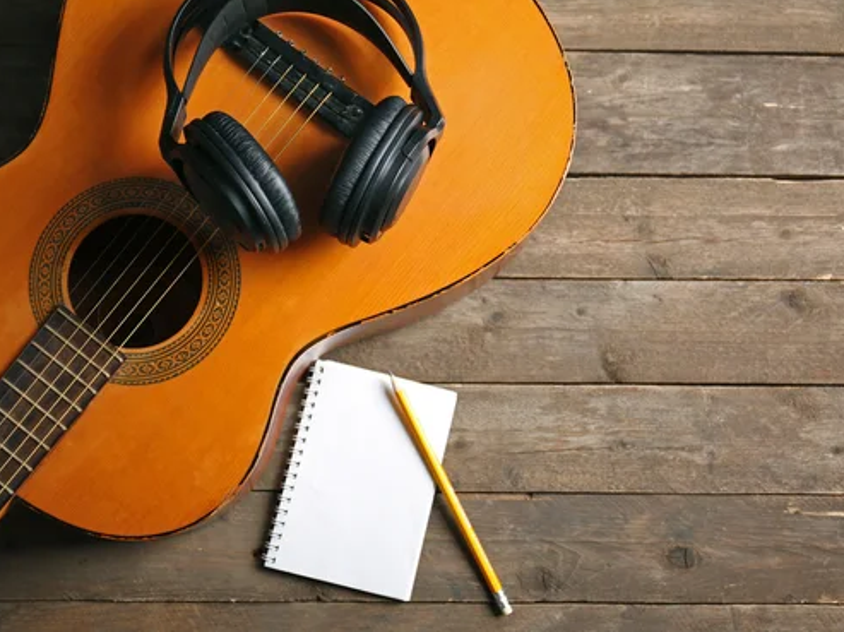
What would you say the width of the blank white page located at (358,483) is?
A) 10.1 centimetres B) 2.2 centimetres C) 1.0 centimetres D) 4.7 centimetres
A

Looking at this picture, how long is the headphone ear cup located at (356,165)?
A) 17.0 centimetres B) 4.5 centimetres C) 32.8 centimetres D) 8.8 centimetres
D

How wide is the yellow pencil located at (451,499) from the gripper's point of view? Measure in centimeters.
0.7 centimetres

Quick question, how long is the yellow pencil located at (451,499)?
A) 52.1 centimetres B) 18.2 centimetres C) 30.8 centimetres D) 88.0 centimetres
B

